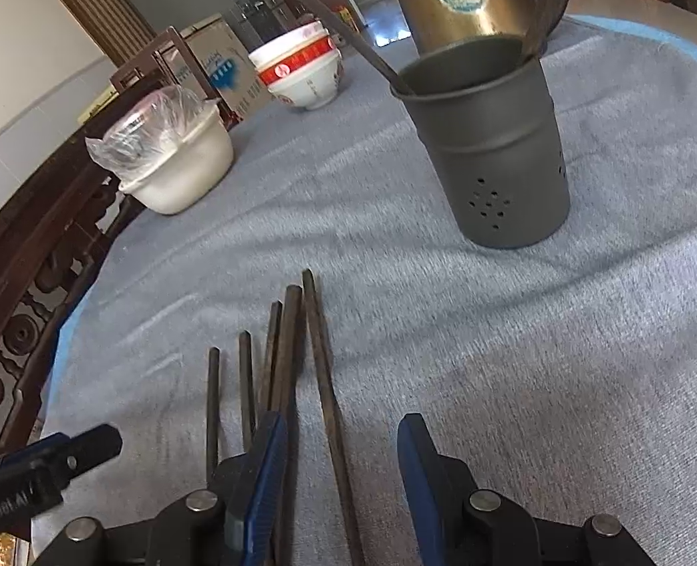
> Which lies at a shorter distance from the camera: the point at (105, 317) or the point at (319, 107)?
the point at (105, 317)
> camera to the point at (500, 116) longer than camera to the point at (377, 272)?
no
> is the point at (384, 426) closer than 33 cm to the camera
yes
